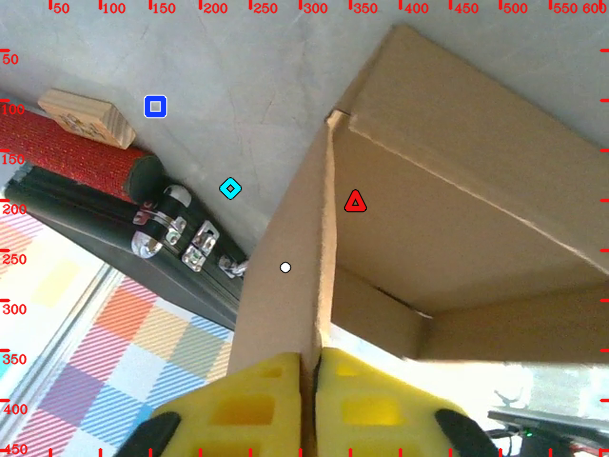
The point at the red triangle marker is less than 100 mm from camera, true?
No.

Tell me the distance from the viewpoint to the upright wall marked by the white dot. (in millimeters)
Roughly 126 mm.

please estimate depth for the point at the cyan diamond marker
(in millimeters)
Roughly 271 mm.

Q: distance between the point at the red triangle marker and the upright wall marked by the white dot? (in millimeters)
Roughly 83 mm.

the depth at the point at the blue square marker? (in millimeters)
Roughly 215 mm.

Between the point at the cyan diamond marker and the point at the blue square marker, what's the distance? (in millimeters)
Roughly 77 mm.

